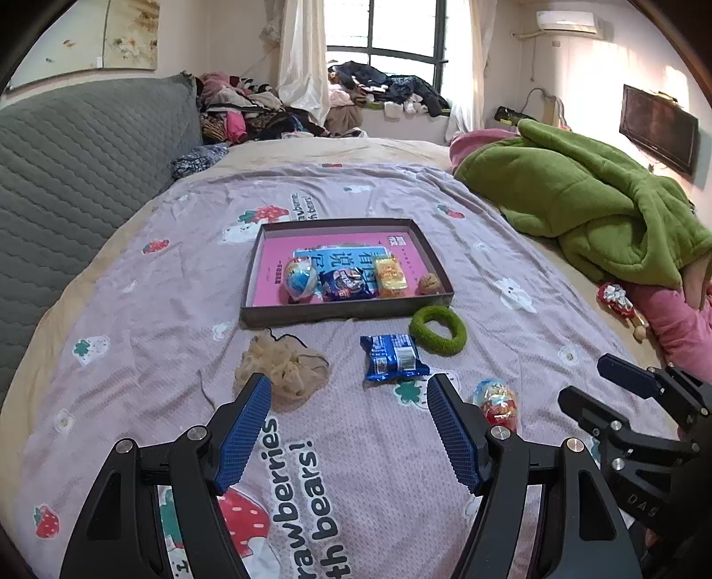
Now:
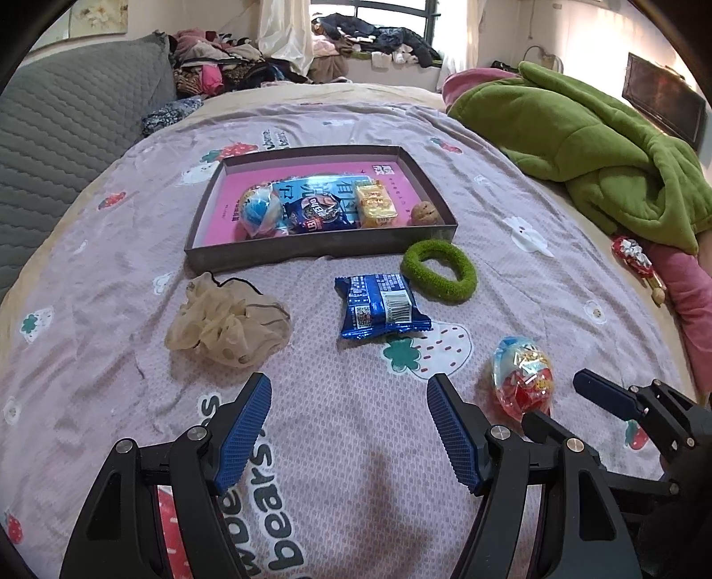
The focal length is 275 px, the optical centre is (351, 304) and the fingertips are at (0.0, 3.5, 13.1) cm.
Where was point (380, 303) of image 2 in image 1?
[394, 356]
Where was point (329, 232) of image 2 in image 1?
[356, 301]
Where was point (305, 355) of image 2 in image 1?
[340, 391]
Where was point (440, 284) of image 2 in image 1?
[438, 342]
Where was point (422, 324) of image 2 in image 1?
[423, 371]
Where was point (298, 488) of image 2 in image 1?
[336, 480]
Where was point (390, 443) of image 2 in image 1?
[399, 450]
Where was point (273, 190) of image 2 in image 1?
[311, 263]
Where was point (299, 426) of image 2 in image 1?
[336, 439]
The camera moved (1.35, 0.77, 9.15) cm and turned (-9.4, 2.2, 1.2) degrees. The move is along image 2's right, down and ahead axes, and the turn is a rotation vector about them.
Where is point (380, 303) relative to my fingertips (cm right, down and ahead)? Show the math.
Same point in image 1: (394, 356)
Lens distortion: small
Corrected for the turn = (394, 356) rotated by (9.4, -2.2, -1.2) degrees = (383, 309)
Parallax in y = 309 − 303 = 6 px, too small to triangulate
Depth ≈ 21.0 cm
Right of the camera = (x − centre x) × depth ÷ focal length = (380 − 351) × 21.0 ÷ 275 = 2.2 cm
Down from the camera = (y − centre y) × depth ÷ focal length = (303 − 304) × 21.0 ÷ 275 = -0.1 cm
From the fingertips = (right, down, depth) − fingertips = (2.2, -0.1, 21.0) − (0.0, 3.5, 13.1) = (2.2, -3.6, 7.9) cm
Between the fingers? no
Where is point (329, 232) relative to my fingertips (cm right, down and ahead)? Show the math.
Same point in image 1: (356, 301)
Lens distortion: too large to triangulate
Depth ≈ 26.1 cm
Right of the camera ≈ -2.1 cm
Down from the camera ≈ -7.0 cm
From the fingertips = (right, down, depth) − fingertips = (-2.1, -7.0, 26.1) − (0.0, 3.5, 13.1) = (-2.1, -10.5, 13.0) cm
Between the fingers? no
